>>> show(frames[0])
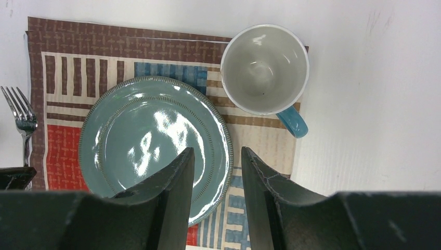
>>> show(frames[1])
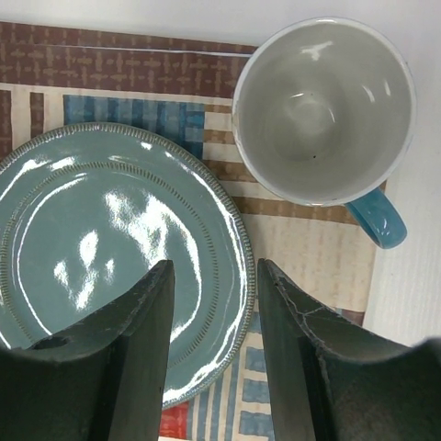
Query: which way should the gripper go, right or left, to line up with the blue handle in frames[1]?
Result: right
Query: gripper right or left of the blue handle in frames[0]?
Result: left
